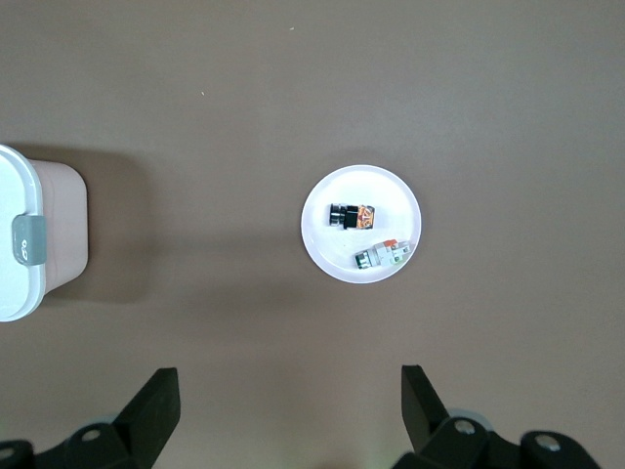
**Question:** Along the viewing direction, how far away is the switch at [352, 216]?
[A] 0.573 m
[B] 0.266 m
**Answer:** A

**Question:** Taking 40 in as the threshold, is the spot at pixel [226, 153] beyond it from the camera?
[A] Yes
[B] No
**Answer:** B

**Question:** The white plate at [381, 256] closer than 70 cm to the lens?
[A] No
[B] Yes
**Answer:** B

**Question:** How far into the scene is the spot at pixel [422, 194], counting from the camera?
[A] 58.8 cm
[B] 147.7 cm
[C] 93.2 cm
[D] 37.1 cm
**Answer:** A

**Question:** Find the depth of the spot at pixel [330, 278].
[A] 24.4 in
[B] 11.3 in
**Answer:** A

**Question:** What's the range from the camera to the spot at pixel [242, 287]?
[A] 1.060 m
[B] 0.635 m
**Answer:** B

